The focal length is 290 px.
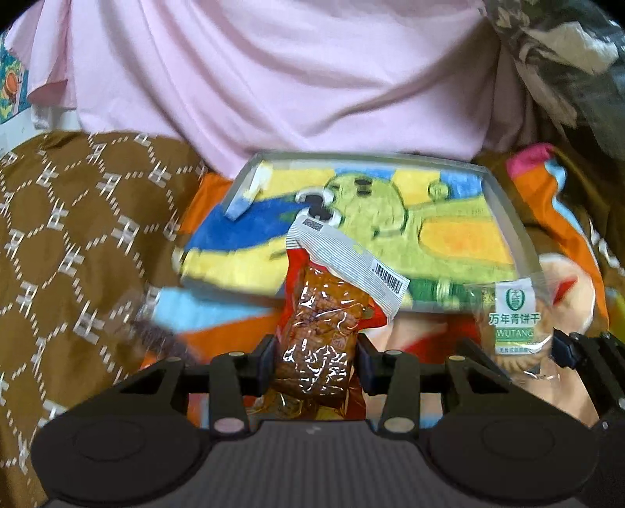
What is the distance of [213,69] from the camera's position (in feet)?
1.096

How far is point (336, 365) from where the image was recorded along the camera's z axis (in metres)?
0.126

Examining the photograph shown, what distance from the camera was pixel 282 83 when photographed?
1.217 ft

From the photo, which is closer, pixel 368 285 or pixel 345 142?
pixel 368 285

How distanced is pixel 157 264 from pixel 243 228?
110 millimetres

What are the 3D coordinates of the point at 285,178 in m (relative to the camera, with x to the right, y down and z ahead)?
(-0.043, -0.135, 0.406)

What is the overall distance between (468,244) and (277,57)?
0.375 metres

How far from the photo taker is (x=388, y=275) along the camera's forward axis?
6.77 inches

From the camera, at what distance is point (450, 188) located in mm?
372

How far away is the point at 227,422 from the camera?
0.060 metres

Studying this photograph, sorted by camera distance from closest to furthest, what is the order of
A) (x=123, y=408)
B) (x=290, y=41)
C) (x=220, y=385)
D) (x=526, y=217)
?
(x=123, y=408) → (x=220, y=385) → (x=526, y=217) → (x=290, y=41)

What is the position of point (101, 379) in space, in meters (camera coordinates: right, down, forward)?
(-0.181, 0.091, 0.184)

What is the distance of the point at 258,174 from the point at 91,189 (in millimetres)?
232

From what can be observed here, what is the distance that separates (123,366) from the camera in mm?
206

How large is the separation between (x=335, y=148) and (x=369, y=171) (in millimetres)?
63

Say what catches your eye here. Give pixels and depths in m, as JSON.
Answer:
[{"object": "small pale wrapper", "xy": [248, 195], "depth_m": 0.365}, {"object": "brown patterned quilt", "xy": [78, 242], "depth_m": 0.226}, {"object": "pink cloth", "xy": [274, 78], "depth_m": 0.366}, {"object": "red snack pouch", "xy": [318, 340], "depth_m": 0.131}, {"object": "tray", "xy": [504, 219], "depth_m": 0.313}]

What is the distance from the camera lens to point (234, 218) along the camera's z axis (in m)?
0.327

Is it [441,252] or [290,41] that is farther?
[290,41]
